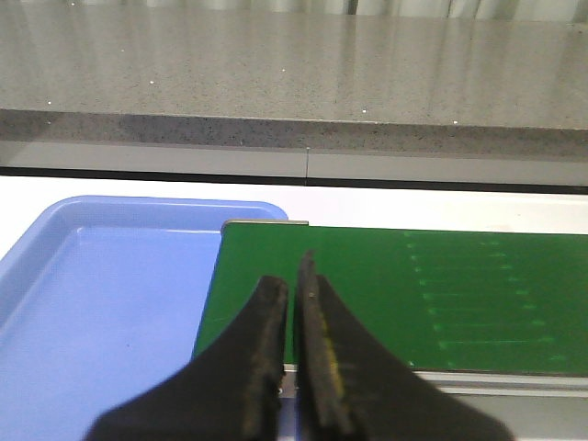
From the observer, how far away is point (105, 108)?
0.57 metres

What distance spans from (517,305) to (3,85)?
67.8cm

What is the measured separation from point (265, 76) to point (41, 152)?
1.073 feet

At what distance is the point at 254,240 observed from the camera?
15.67 inches

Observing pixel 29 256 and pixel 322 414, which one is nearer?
pixel 322 414

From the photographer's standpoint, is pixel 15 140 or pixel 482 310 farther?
pixel 15 140

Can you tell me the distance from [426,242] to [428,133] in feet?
0.67

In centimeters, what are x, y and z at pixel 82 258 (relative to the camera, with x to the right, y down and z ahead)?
(-22.2, 6.1, 47.5)

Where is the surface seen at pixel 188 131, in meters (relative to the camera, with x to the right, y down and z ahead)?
(-0.134, -0.086, 0.571)

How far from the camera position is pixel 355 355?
0.246 feet

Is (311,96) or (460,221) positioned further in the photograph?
(311,96)

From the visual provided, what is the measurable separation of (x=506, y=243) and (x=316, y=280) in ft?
1.13

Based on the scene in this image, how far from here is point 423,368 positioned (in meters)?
0.29

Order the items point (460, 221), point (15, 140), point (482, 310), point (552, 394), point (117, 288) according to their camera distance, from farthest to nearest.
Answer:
point (15, 140) → point (460, 221) → point (117, 288) → point (482, 310) → point (552, 394)

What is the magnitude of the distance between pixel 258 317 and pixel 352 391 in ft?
0.10

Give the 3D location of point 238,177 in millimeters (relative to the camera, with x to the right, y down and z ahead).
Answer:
(-77, -31, 617)

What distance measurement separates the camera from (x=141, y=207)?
0.51m

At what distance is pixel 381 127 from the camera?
0.56 metres

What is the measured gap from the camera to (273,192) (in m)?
0.60

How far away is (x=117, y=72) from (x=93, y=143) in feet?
0.50

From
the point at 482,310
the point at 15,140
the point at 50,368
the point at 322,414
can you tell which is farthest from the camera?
the point at 15,140

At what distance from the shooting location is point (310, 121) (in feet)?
1.82

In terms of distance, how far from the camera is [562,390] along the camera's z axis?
297 mm
